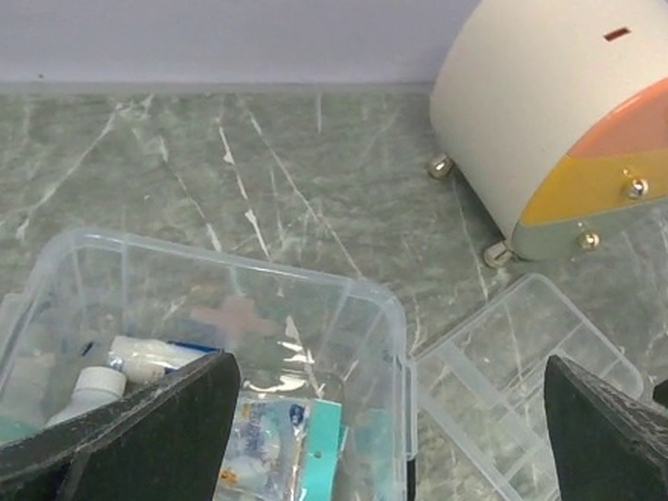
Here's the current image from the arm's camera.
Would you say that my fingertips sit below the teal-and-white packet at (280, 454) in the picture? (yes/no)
no
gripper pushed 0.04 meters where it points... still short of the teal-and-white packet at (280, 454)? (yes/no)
yes
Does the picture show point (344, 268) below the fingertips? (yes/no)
no
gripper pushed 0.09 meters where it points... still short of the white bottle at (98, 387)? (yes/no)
yes
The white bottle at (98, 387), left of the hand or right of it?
left
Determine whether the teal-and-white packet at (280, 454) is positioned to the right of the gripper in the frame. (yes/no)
no
